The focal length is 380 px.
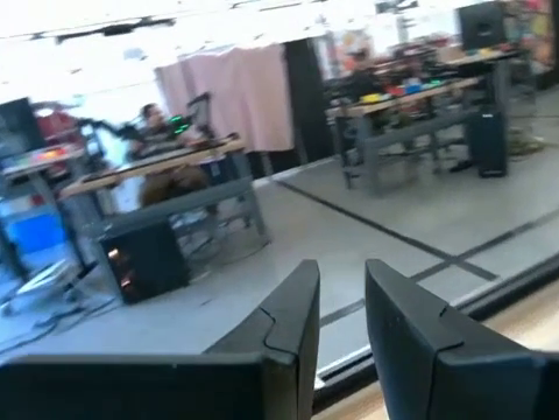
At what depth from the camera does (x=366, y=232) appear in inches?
113.44

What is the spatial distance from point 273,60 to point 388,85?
5.711 ft

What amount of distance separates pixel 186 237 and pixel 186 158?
2.448 feet

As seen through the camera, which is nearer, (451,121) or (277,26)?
(451,121)

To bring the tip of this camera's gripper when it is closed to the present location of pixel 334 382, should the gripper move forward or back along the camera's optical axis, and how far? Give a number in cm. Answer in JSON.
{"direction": "forward", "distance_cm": 21.3}

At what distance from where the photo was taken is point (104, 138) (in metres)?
3.157

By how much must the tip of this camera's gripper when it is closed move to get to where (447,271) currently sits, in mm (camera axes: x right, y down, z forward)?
(935, 327, 1951)

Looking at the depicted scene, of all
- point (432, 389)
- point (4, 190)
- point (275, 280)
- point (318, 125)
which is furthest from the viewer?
point (318, 125)

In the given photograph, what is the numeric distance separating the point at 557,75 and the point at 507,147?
2916mm

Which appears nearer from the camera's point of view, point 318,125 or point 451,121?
point 451,121

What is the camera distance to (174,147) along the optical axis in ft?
10.472

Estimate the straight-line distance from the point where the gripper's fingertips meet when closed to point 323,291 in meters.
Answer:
2.180

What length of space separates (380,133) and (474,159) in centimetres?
94.1

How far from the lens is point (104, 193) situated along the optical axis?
292.4cm

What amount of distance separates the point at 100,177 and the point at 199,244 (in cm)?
109.5

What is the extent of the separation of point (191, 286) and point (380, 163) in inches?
91.32

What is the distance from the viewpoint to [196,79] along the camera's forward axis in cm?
457.2

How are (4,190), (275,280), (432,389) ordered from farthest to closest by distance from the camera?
(4,190), (275,280), (432,389)

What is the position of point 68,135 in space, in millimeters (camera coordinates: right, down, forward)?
(-1711, -601, 3203)

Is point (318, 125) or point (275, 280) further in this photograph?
point (318, 125)

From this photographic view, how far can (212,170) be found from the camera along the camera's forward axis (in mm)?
3310

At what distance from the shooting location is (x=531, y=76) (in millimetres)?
4327

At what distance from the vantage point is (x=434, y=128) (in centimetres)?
357.4

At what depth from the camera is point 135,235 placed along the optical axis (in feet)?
8.695

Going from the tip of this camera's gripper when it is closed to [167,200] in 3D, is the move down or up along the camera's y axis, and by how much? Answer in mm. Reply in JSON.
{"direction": "up", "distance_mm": 95}

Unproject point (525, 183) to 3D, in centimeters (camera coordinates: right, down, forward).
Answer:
(205.6, -21.9, 297.5)

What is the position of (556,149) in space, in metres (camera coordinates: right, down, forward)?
(2.776, -0.603, 3.546)
